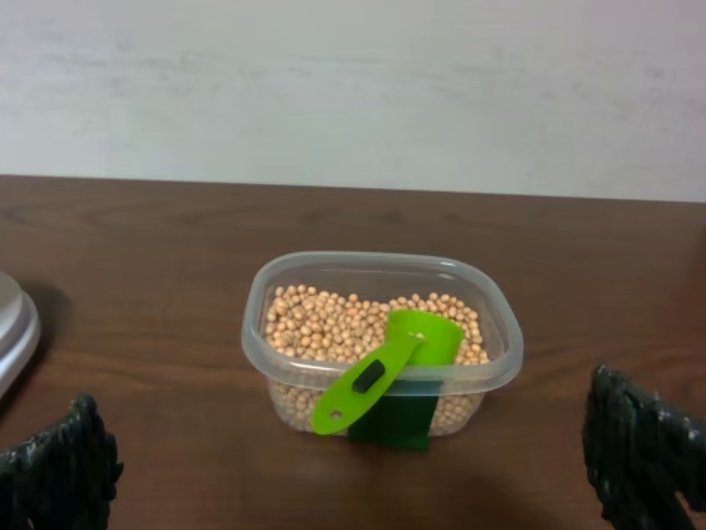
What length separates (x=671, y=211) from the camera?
0.638 m

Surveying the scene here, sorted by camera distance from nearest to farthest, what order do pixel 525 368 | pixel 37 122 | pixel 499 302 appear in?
pixel 499 302, pixel 525 368, pixel 37 122

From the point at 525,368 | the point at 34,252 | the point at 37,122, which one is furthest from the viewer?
the point at 37,122

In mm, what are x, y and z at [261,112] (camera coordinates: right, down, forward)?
(-109, -181, 560)

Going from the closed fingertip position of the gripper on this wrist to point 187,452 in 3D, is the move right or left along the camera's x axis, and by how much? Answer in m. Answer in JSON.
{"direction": "left", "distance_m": 0.093}

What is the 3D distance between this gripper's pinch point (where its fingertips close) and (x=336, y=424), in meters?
0.102

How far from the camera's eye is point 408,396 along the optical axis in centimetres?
24.3

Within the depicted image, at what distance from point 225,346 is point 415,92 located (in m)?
0.373

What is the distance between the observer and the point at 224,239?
0.487 m

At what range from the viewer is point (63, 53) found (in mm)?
511

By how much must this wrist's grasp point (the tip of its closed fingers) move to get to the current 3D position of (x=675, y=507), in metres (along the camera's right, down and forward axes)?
(0.048, -0.002, -0.030)

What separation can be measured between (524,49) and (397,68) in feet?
0.468

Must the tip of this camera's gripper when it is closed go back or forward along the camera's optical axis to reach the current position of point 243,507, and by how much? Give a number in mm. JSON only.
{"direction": "forward", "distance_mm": 157}

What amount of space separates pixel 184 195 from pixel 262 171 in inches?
3.94

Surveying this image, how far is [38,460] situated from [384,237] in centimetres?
45.2

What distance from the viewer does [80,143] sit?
1.853 ft

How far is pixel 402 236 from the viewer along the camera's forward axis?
0.521m

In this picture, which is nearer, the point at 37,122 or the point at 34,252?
the point at 34,252

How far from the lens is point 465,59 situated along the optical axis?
0.542 metres

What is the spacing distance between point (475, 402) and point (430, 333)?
4.8 centimetres

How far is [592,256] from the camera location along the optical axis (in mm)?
516

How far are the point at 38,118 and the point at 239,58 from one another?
254mm

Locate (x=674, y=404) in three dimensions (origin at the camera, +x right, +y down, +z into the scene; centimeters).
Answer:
(22.6, 9.8, 34.4)

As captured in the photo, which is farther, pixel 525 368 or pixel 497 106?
pixel 497 106

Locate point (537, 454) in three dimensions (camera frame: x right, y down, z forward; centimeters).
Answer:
(11.3, 11.6, 29.7)

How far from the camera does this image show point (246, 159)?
58.8cm

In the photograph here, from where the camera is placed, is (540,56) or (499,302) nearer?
(499,302)
